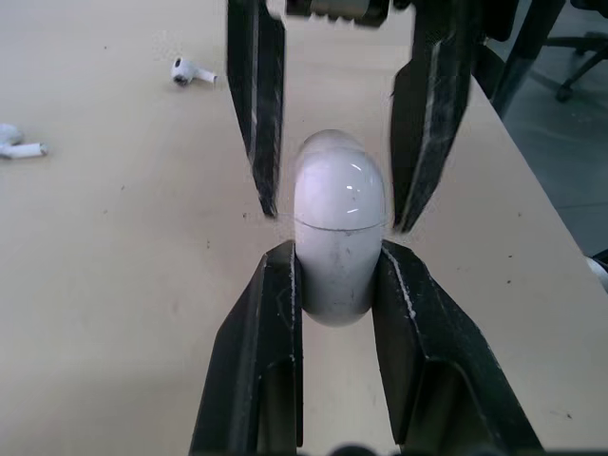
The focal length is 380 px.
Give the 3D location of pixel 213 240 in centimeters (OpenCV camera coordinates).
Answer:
(-3.9, 0.6, 16.0)

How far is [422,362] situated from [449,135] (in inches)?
2.51

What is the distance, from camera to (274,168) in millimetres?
99

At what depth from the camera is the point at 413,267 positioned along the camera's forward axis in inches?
3.04

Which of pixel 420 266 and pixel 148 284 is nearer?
pixel 420 266

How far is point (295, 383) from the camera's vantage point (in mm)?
62

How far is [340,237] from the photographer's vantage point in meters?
0.075

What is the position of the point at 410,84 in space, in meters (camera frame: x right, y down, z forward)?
(0.029, -0.040, 0.105)

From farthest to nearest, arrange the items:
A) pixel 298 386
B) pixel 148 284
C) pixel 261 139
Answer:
1. pixel 148 284
2. pixel 261 139
3. pixel 298 386

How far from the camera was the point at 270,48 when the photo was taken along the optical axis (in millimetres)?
100

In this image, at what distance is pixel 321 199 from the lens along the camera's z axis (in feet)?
0.249

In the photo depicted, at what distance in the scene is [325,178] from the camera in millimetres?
77

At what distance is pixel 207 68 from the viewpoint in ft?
0.805

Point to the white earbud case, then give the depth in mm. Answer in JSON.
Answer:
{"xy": [337, 237], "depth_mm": 74}

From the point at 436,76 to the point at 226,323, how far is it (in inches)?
3.12

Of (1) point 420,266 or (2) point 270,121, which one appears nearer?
(1) point 420,266
